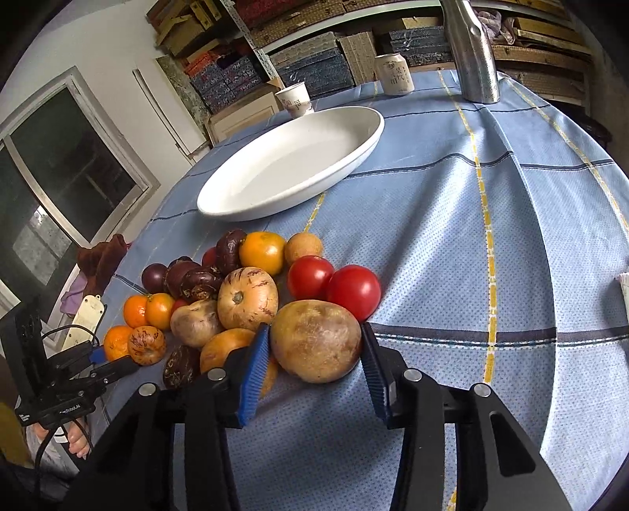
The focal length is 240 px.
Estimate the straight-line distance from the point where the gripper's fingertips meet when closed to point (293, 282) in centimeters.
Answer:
3.6

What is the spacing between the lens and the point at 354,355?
0.102m

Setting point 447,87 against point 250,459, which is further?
point 447,87

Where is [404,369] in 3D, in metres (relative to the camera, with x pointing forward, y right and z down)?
(0.078, 0.032, 0.037)

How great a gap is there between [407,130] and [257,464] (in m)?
0.355

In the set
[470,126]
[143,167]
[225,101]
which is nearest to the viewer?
[470,126]

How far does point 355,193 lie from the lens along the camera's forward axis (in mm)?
214

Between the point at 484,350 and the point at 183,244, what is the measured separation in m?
0.361

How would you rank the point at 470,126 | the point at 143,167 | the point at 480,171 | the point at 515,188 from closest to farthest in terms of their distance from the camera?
the point at 515,188, the point at 480,171, the point at 470,126, the point at 143,167

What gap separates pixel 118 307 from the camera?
1.006 feet

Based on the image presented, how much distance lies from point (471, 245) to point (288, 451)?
160 millimetres

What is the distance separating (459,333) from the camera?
0.105 meters

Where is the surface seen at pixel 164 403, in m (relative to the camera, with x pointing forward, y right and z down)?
(0.060, -0.050, 0.045)

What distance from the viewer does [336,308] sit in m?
0.109

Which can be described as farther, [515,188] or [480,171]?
[480,171]

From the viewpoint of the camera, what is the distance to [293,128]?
35.3 cm

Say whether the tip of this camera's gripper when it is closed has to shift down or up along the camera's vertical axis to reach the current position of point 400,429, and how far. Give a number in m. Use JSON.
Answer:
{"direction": "down", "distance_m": 0.038}

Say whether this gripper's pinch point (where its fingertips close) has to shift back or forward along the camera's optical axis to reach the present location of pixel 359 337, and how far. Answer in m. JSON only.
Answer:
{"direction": "back", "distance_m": 0.023}

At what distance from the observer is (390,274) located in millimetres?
143

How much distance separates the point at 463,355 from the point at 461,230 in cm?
8.4

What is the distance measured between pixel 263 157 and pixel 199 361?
32.3 centimetres

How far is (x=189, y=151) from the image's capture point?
1.348 m

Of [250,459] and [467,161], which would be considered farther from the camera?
[467,161]

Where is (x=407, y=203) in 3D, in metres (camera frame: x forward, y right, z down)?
(0.179, 0.073, -0.052)

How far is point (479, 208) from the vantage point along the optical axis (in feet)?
0.470

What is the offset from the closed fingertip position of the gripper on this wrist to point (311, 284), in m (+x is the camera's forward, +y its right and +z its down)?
(0.012, -0.004, -0.027)

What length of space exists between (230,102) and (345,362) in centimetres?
180.2
